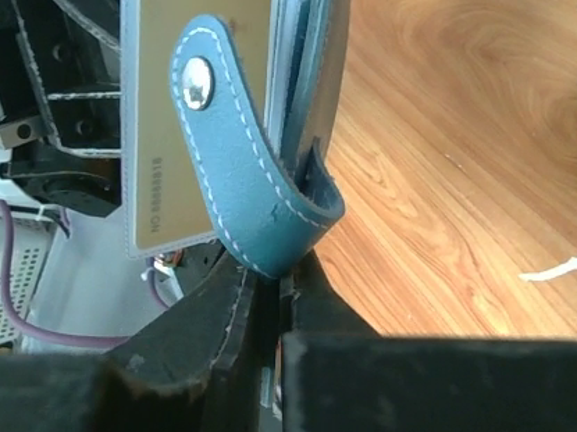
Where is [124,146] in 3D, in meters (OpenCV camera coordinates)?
(-0.042, -0.018, 0.153)

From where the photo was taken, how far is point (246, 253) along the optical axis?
107 mm

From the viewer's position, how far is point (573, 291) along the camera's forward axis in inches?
9.74

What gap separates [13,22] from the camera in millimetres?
215

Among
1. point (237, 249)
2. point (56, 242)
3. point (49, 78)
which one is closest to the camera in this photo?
point (237, 249)

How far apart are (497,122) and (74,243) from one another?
64.9cm

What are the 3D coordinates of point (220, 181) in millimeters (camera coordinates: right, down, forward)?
(-12, -6, 105)

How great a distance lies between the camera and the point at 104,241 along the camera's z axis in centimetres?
70.4

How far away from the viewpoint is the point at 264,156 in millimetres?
97

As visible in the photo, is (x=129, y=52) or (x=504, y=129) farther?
(x=504, y=129)

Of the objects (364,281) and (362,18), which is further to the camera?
(362,18)

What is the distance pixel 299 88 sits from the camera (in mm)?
106

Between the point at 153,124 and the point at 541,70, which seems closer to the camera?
the point at 153,124

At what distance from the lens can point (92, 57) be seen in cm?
22.2

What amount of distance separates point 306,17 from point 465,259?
0.217m

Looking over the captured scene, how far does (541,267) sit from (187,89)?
20.6 cm

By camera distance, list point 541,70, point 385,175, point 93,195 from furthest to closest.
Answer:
1. point 93,195
2. point 385,175
3. point 541,70

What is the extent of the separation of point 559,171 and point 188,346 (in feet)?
0.734

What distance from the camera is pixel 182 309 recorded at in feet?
0.316

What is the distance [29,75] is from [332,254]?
209 mm

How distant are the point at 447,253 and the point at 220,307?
227 millimetres

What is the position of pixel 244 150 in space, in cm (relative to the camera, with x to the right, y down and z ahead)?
(-0.7, -1.1, 9.9)

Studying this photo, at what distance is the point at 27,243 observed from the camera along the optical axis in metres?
0.862
